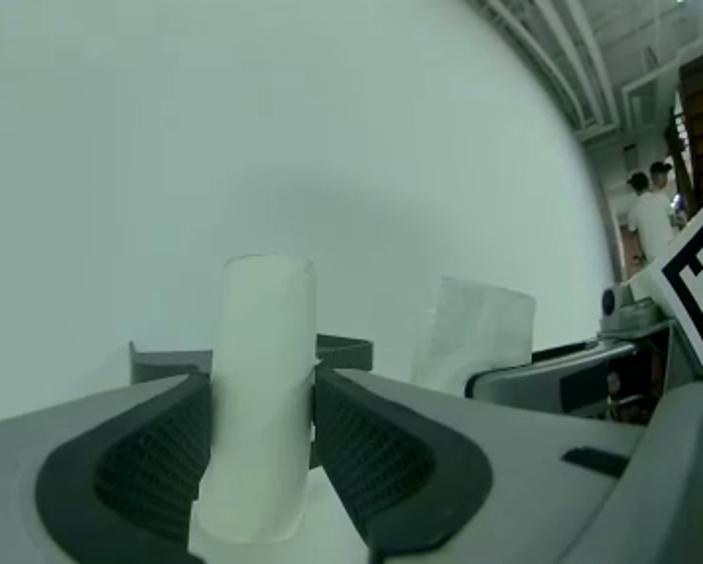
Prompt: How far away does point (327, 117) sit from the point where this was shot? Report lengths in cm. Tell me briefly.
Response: 34.2 cm or so.

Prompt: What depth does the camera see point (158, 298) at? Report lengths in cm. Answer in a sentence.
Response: Its depth is about 20.4 cm.

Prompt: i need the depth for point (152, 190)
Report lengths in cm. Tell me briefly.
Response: About 20.0 cm from the camera.

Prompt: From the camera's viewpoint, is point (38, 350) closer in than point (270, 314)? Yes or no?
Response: No

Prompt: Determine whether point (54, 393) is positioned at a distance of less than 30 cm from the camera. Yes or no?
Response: Yes

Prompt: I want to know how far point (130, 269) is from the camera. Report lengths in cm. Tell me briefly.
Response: 18.9 cm or so.

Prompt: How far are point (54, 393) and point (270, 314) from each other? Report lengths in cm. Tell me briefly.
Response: Close to 19.9 cm.

